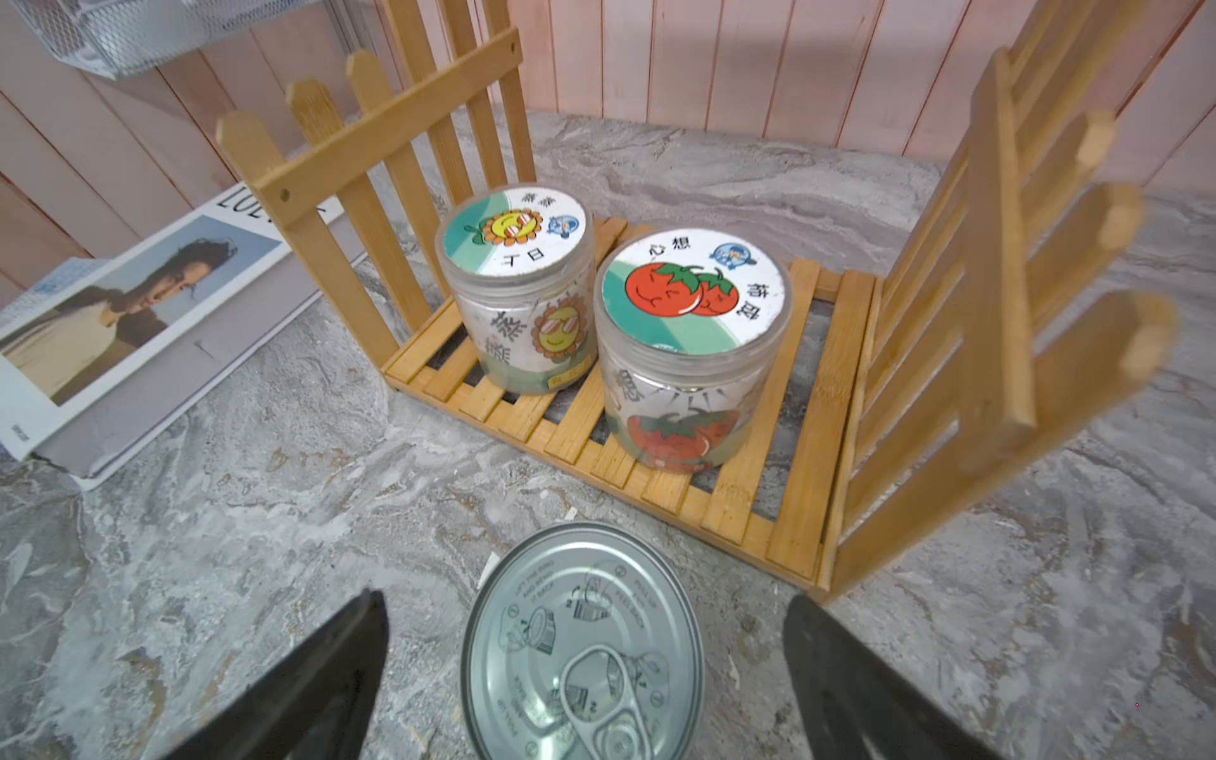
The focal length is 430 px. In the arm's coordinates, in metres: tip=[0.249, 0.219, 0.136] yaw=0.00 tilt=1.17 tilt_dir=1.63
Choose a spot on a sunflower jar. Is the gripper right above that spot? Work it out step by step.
Sunflower jar: pixel (513, 241)
Where the gripper would land: (604, 657)
Error right in the image ≈ -0.040 m
Error up in the image ≈ 0.164 m
Image right, in the arm's axes = (cos(yaw), sin(yaw)) = (cos(0.00), sin(0.00)) = (1.000, 0.000)
Image up, in the arm's axes = (-sin(yaw), cos(yaw)) = (0.000, 1.000)
Move = error right * image right + error up * image up = -0.040 * (1.000, 0.000) + 0.164 * (0.000, 1.000) = (-0.040, 0.164) m
Goal = tip + move = (0.249, 0.219) + (-0.040, 0.164) = (0.209, 0.383) m
Length of the move = sqrt((-0.040)^2 + 0.164^2) = 0.169 m
Lined up (within 0.02 m)? 0.169 >= 0.02, so no
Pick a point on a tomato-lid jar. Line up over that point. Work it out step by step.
Tomato-lid jar: pixel (690, 291)
Where the gripper would land: (604, 657)
Error right in the image ≈ 0.042 m
Error up in the image ≈ 0.120 m
Image right, in the arm's axes = (cos(yaw), sin(yaw)) = (cos(0.00), sin(0.00)) = (1.000, 0.000)
Image up, in the arm's axes = (-sin(yaw), cos(yaw)) = (0.000, 1.000)
Move = error right * image right + error up * image up = 0.042 * (1.000, 0.000) + 0.120 * (0.000, 1.000) = (0.042, 0.120) m
Goal = tip + move = (0.249, 0.219) + (0.042, 0.120) = (0.291, 0.339) m
Length of the move = sqrt(0.042^2 + 0.120^2) = 0.127 m
Lined up before moving (within 0.02 m)? 0.127 >= 0.02, so no
